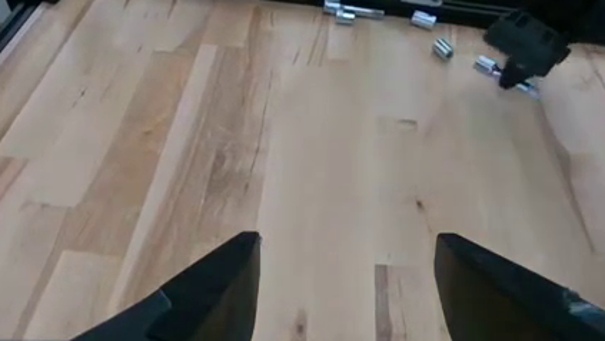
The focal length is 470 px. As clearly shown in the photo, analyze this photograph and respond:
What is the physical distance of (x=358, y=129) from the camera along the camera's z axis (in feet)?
1.396

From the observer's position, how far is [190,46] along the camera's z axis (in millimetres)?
475

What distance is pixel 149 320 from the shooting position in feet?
0.208

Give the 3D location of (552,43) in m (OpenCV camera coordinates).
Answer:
(0.186, -0.094, 0.339)

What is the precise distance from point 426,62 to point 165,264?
13.43 inches

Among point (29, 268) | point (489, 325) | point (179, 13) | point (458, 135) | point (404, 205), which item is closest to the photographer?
point (489, 325)

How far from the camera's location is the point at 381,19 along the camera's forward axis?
539 mm

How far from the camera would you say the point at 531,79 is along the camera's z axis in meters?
0.497

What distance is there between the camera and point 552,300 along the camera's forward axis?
0.237 ft

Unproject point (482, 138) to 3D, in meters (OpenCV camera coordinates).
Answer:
(0.170, -0.030, 0.434)

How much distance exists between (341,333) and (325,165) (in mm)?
142

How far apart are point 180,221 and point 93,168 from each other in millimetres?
88

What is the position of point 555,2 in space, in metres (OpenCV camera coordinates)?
(0.202, -0.134, 0.364)

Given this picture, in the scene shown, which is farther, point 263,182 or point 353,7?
point 353,7

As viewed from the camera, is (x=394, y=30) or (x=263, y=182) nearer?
(x=263, y=182)

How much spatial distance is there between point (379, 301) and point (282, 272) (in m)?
0.071

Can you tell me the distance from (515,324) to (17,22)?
1.795 ft

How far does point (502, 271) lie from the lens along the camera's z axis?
84 millimetres

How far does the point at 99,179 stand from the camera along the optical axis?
364mm

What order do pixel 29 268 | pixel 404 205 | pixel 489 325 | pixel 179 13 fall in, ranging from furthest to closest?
1. pixel 179 13
2. pixel 404 205
3. pixel 29 268
4. pixel 489 325

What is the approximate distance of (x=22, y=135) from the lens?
1.257ft

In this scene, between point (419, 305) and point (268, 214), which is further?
point (268, 214)

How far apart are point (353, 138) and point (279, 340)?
192mm
